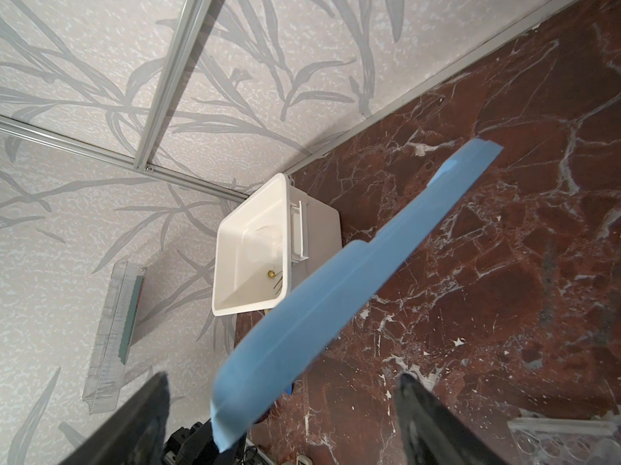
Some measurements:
Please tell me the depth of the spot at (4, 298) as seen from the camera. Approximately 22.3in.
For this image, determine the depth of the spot at (282, 64). Approximately 19.5in.
Please report the distance between the lens and the spot at (462, 450). Approximately 2.6in.
Is the spot at (226, 299) at a shallower depth than the spot at (484, 281)? Answer yes or no. No.
Let me know the depth of the spot at (86, 434). Approximately 24.9in.
What is the Euclidean distance between the spot at (222, 58) and the spot at (462, 450)? Approximately 22.8in.
From the camera's point of view, is the spot at (222, 58) more than 7.7in away? Answer yes or no. Yes.
